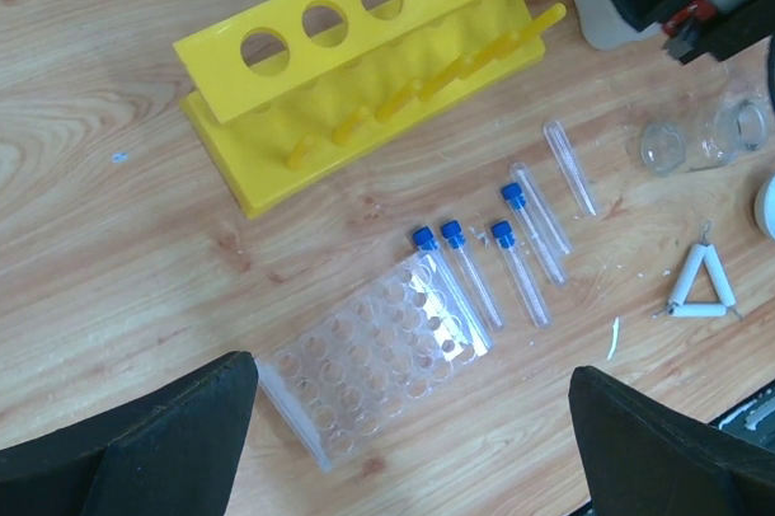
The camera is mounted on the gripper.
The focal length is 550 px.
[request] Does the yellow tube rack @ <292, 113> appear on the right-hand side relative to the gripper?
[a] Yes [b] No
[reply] [b]
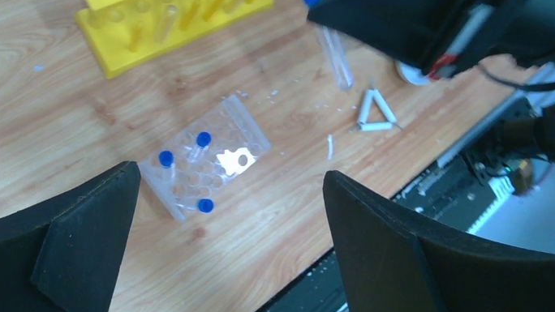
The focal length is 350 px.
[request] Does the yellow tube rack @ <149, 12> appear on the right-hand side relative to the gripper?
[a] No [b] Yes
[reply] [a]
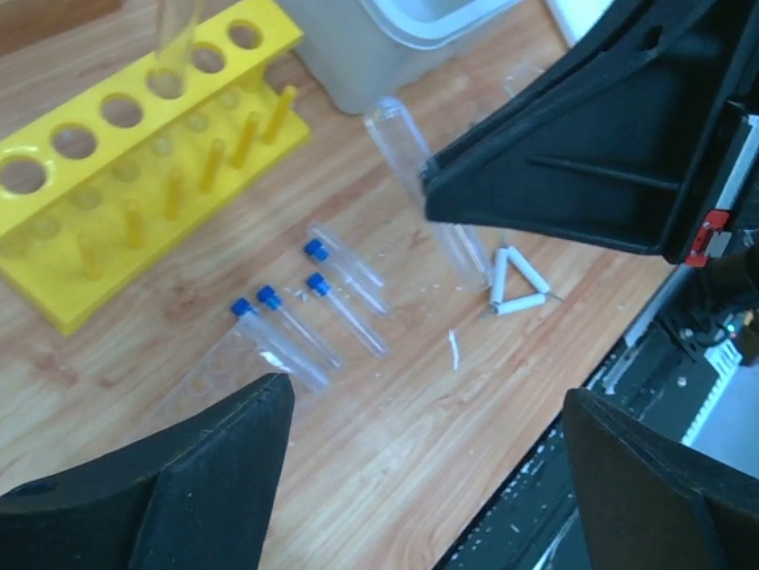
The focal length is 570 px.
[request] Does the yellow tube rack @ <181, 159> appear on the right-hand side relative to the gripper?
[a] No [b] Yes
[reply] [a]
